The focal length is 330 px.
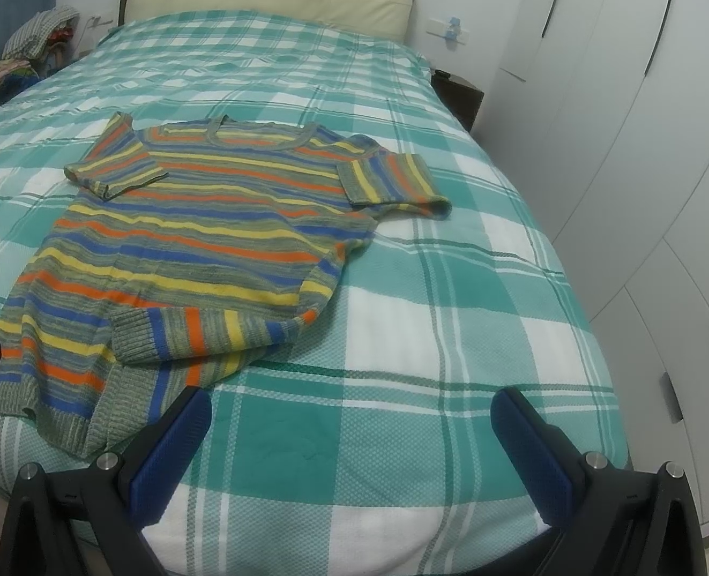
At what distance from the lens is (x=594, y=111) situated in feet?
2.853

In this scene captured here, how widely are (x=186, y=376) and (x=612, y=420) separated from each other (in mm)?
379

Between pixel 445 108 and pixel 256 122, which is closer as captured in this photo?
pixel 256 122

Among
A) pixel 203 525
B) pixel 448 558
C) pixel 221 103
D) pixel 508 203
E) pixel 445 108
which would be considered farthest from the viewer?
pixel 445 108

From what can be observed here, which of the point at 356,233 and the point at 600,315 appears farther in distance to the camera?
the point at 600,315

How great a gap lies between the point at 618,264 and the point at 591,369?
0.811 m

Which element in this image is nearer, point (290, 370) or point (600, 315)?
point (290, 370)

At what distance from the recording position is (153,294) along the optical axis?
8.99 inches

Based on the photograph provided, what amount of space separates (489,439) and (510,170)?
164.5 centimetres

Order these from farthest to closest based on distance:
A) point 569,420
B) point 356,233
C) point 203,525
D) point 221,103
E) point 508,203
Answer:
point 221,103 > point 508,203 > point 356,233 > point 569,420 > point 203,525

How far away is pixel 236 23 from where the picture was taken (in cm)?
110.6

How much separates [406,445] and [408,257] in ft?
0.602

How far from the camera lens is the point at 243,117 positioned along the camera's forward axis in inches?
19.15

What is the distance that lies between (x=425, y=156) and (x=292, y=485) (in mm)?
480

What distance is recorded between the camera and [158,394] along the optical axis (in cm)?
18.4

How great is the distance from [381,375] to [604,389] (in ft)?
0.803

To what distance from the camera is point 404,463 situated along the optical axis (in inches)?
7.79

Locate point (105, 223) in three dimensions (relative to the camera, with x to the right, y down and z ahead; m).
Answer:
(-0.256, -0.068, 0.265)

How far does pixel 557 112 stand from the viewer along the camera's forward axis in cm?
109.7

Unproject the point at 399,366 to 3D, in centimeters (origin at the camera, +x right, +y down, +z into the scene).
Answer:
(3.4, 5.9, 24.2)

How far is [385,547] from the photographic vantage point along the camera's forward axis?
16.8 cm

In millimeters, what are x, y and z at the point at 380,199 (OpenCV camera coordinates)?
(30, -102, 368)

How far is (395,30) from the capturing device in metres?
1.298
